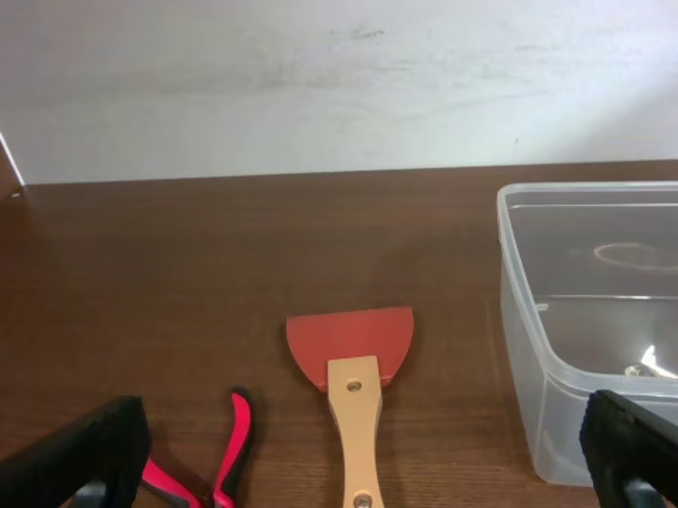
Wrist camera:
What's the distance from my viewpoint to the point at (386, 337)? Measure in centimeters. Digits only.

33.2

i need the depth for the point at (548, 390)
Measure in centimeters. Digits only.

18.7

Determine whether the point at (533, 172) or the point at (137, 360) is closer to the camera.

point at (137, 360)

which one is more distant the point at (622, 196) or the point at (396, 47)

point at (396, 47)

